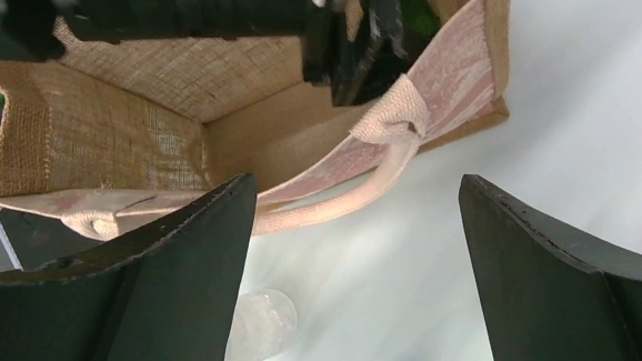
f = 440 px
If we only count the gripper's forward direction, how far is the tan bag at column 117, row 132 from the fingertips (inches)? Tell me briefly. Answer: Roughly 5.8 in.
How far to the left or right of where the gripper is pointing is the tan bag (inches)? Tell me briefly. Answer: Maybe 8.0 in to the left.
